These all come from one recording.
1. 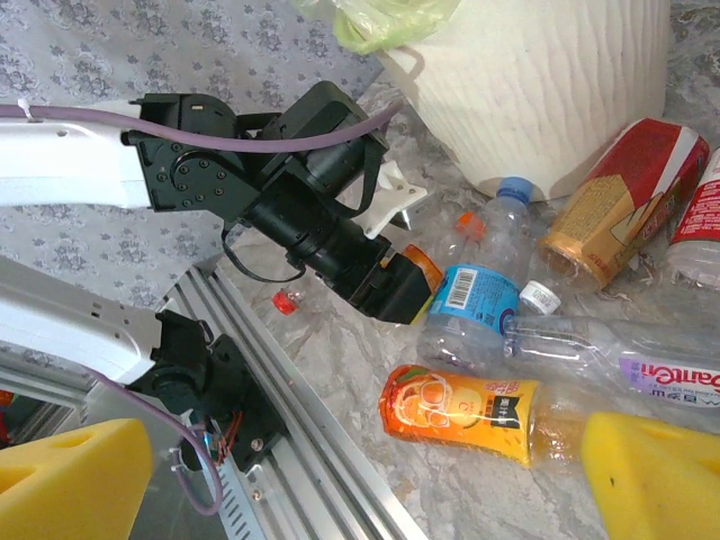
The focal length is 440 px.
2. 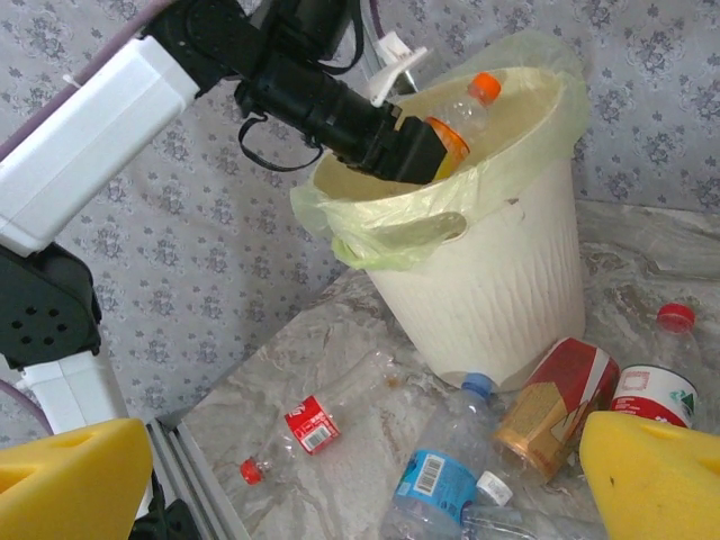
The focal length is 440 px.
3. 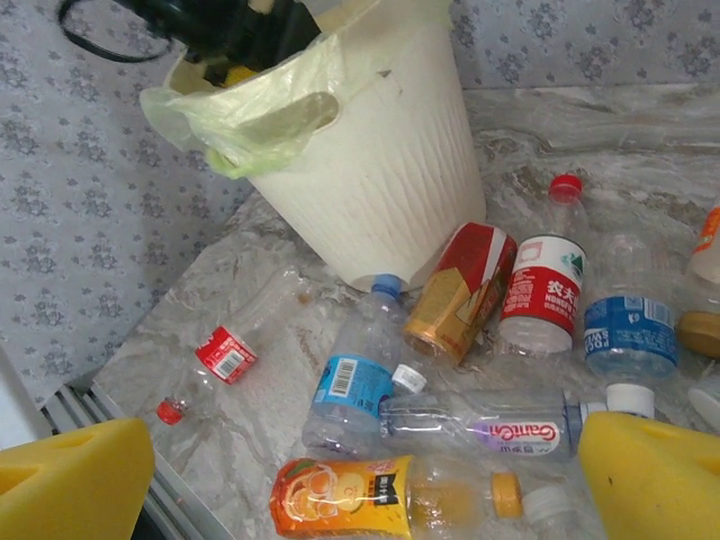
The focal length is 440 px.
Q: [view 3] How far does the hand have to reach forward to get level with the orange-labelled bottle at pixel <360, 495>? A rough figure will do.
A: Roughly 165 mm
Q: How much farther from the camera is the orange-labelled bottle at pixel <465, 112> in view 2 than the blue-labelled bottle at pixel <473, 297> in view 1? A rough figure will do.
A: 77 mm
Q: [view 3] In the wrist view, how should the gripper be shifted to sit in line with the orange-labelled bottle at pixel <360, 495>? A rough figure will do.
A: 1 mm left and 233 mm down
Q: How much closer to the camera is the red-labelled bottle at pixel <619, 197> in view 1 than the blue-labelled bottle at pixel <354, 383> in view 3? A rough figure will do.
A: 58 mm
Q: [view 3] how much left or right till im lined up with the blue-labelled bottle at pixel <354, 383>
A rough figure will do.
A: 6 mm left
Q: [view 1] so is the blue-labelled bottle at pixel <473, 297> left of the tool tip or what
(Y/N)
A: N
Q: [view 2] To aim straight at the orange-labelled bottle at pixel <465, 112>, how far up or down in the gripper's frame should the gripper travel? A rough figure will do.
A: 27 mm up
